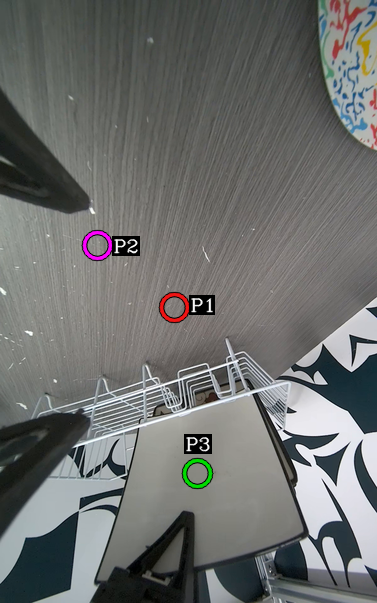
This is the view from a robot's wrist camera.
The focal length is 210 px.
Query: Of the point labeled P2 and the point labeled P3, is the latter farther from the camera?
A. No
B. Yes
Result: B
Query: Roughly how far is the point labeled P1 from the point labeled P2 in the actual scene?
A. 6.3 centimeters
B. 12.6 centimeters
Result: B
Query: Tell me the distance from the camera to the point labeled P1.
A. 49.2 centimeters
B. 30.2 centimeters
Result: B
